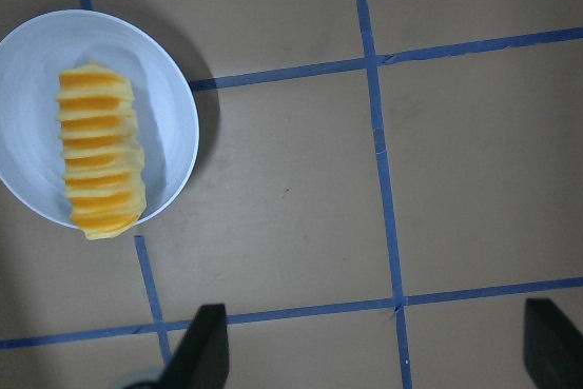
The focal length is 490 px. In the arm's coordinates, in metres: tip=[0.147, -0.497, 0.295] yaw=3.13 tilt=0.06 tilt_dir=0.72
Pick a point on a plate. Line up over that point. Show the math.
Plate: at (56, 41)
Where the gripper would land: (363, 149)
Error right in the image ≈ -0.270 m
Error up in the image ≈ 0.106 m
Image right, in the arm's axes = (cos(yaw), sin(yaw)) = (cos(3.13), sin(3.13)) = (-1.000, 0.012)
Image up, in the arm's axes = (-sin(yaw), cos(yaw)) = (-0.012, -1.000)
Move = error right * image right + error up * image up = -0.270 * (-1.000, 0.012) + 0.106 * (-0.012, -1.000) = (0.269, -0.109) m
Target = tip + move = (0.147, -0.497) + (0.269, -0.109) = (0.416, -0.606) m
Length of the move = sqrt(0.269^2 + (-0.109)^2) = 0.290 m
Lined up already (within 0.02 m)? 0.290 >= 0.02, so no
